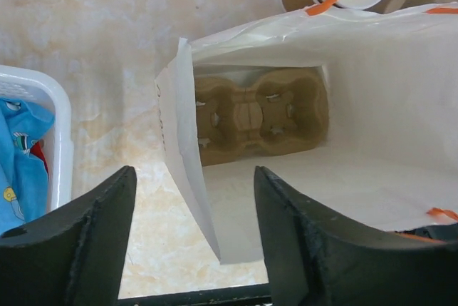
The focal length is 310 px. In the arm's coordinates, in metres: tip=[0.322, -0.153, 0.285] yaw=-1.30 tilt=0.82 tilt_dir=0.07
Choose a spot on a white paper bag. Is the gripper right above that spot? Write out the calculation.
White paper bag: at (399, 163)
Spot straight below the gripper: (192, 173)
Gap right in the picture ≈ 0.211 m
Gap up in the picture ≈ -0.016 m (measured parallel to the ground, though from here the point appears above the landing spot)
Picture right, in the arm's axes = (cos(yaw), sin(yaw)) = (cos(-1.30), sin(-1.30)) = (0.267, -0.964)
Picture up, in the arm's axes = (-sin(yaw), cos(yaw)) = (0.964, 0.267)
Move = gap right · picture right + gap up · picture up = 0.211 · (0.267, -0.964) + (-0.016) · (0.964, 0.267) = (0.041, -0.208) m
Target = tip + move = (0.322, -0.153) + (0.041, -0.208) = (0.363, -0.361) m
Distance to move = √(0.041² + (-0.208)²) = 0.212 m
Lined up (within 0.02 m)? 0.212 ≥ 0.02, so no
